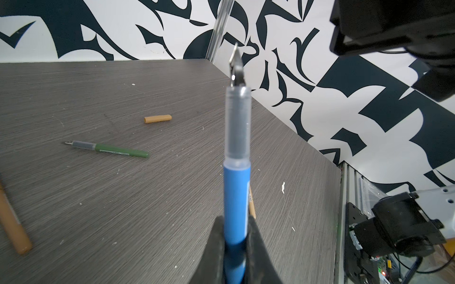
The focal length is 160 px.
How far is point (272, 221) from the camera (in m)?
0.320
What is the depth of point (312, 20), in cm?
53.1
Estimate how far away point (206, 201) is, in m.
0.291
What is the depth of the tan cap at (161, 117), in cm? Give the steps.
True size ≈ 5.9 cm
Edge pixels: (144, 120), (171, 116)
Size in pixels = sqrt((171 - 144)^2 + (120 - 116)^2) = 27 px
Distance = focal length * true size / size in pixels = 160 * 5.9 / 27 = 35.0 cm
